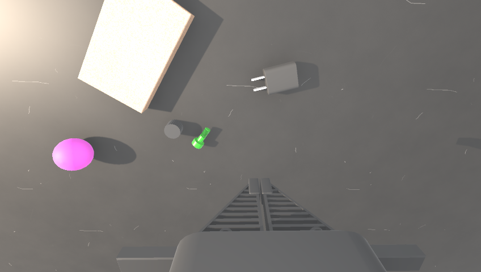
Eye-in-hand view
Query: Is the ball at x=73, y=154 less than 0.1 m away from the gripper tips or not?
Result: No
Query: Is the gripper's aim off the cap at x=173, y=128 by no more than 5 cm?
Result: No
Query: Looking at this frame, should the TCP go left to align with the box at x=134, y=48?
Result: Yes
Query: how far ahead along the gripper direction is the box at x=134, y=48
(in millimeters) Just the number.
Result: 128
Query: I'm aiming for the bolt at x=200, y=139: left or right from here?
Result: left
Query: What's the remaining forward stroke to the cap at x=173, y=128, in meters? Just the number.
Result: 0.138
